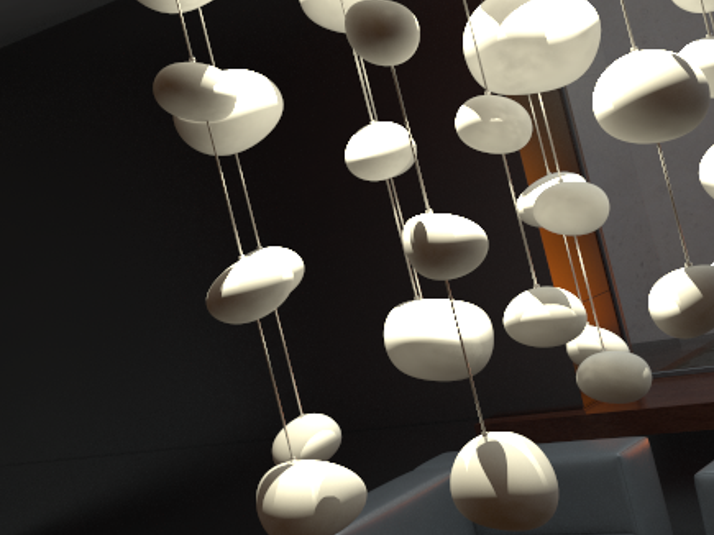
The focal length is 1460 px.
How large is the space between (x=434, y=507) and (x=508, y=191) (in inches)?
62.2

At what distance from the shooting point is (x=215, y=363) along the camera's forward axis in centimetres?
759

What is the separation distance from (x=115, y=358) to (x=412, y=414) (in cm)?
201

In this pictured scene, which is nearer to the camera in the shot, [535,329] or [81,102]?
[535,329]

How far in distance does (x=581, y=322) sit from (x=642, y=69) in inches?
11.2

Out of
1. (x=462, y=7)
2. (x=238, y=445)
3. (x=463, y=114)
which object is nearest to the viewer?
(x=463, y=114)

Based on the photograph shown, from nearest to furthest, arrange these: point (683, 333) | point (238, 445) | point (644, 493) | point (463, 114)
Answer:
point (683, 333), point (463, 114), point (644, 493), point (238, 445)

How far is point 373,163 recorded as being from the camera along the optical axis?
1.50m

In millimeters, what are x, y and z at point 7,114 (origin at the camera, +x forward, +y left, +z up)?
(8222, 2002, 878)

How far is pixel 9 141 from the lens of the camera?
8.26 m

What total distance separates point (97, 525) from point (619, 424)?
3.62m

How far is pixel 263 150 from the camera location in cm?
709

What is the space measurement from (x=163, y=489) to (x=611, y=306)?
2.85 meters

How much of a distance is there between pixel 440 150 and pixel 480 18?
4.92 m

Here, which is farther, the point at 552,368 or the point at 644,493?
the point at 552,368

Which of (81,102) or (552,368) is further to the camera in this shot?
(81,102)

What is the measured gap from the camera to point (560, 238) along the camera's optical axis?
251 inches

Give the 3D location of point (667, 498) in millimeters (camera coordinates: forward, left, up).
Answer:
(6141, -1279, -949)

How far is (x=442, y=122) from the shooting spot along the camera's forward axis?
6.42 meters

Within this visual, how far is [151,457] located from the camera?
806 centimetres

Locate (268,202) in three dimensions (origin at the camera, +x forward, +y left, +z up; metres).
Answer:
(7.14, 0.44, 0.32)

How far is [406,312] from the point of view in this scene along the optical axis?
1514mm

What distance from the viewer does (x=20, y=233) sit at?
836 centimetres
